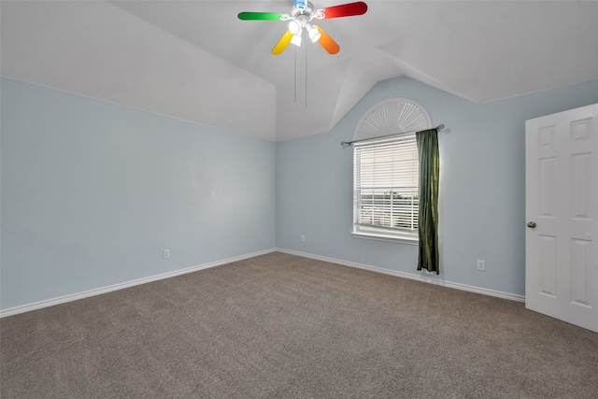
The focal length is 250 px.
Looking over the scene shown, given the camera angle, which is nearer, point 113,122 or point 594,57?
point 594,57

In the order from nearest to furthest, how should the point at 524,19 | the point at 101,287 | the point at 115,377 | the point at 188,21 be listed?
the point at 115,377 < the point at 524,19 < the point at 188,21 < the point at 101,287

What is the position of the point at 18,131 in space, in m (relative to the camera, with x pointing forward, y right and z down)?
(2.52, -2.89, -0.70)

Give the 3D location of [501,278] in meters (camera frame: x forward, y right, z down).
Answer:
(2.91, 2.40, 0.94)

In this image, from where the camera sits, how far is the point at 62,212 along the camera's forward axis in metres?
2.77

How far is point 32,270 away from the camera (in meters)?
2.60

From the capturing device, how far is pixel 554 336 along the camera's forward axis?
2.08 m

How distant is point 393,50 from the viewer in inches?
111

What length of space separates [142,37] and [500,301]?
16.2 ft

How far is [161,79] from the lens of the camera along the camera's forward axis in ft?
10.4

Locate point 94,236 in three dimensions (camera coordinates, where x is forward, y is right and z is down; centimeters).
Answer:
(299, -249, 46)

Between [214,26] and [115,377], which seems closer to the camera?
[115,377]

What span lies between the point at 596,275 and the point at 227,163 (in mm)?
4746

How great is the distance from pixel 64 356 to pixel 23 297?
133cm

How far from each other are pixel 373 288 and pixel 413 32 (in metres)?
2.96

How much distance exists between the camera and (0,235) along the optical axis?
243 centimetres

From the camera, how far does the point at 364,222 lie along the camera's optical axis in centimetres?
411

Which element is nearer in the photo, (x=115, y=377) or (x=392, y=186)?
(x=115, y=377)

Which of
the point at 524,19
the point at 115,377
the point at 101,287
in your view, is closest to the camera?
the point at 115,377

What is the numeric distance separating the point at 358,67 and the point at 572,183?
2661 millimetres

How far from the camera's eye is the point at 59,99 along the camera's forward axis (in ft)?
9.05

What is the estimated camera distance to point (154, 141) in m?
3.51

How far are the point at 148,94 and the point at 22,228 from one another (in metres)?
2.02
